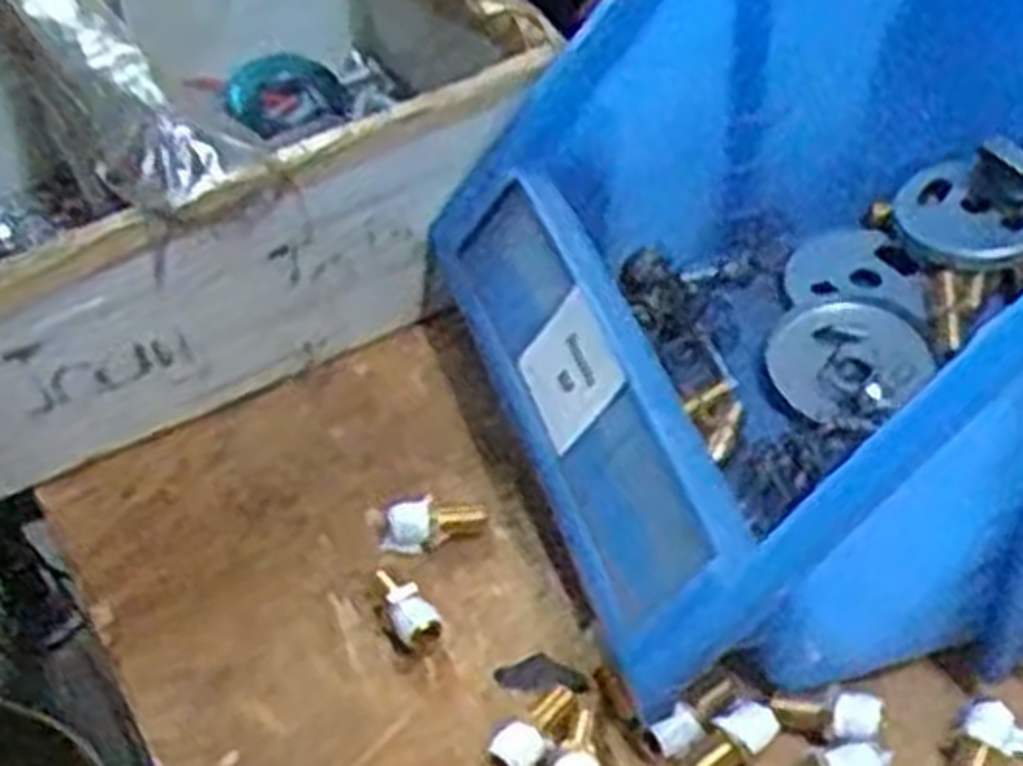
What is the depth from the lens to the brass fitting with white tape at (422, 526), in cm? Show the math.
Edges: (375, 537), (486, 509)
Real size parallel to the image plane ≈ 3.2 cm
Size in the image = √((486 − 375)² + (537 − 509)²) = 114 px
Focal length ≈ 1460 px
Distance from the camera = focal length × real size / size in the image = 1460 × 3.2 / 114 = 41.0 cm
